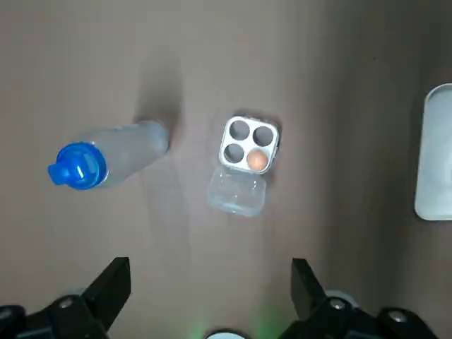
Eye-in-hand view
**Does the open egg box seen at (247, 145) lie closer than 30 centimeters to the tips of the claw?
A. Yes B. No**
B. No

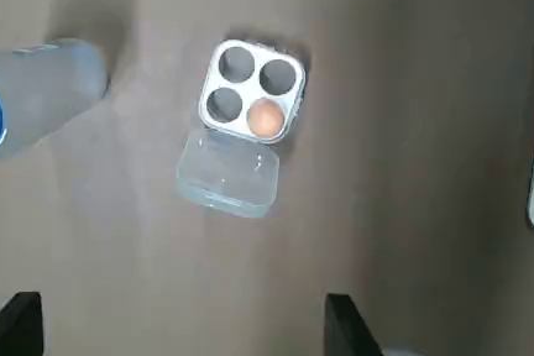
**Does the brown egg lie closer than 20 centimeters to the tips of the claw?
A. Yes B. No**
B. No

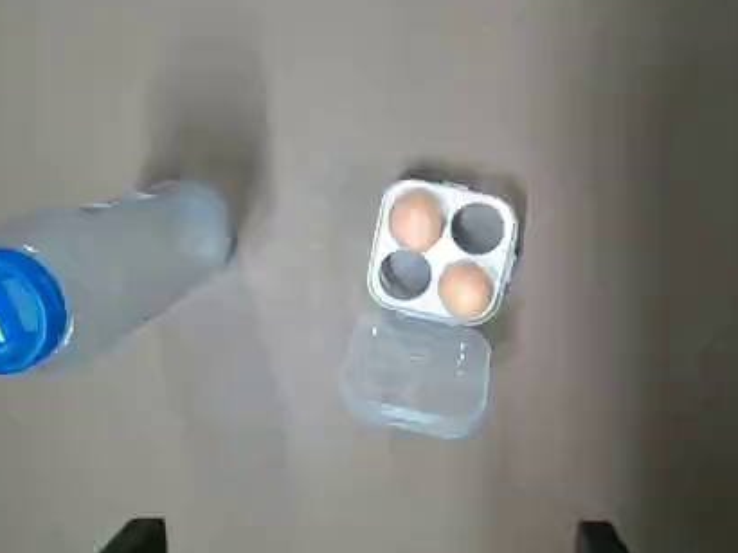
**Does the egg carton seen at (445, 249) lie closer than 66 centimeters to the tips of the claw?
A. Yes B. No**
A. Yes

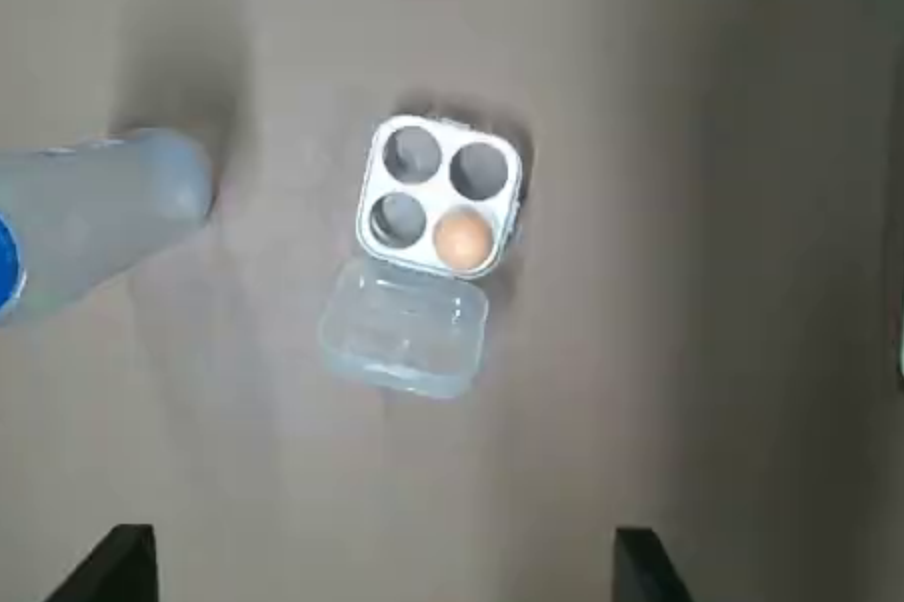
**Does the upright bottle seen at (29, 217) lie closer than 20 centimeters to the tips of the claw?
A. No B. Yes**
A. No

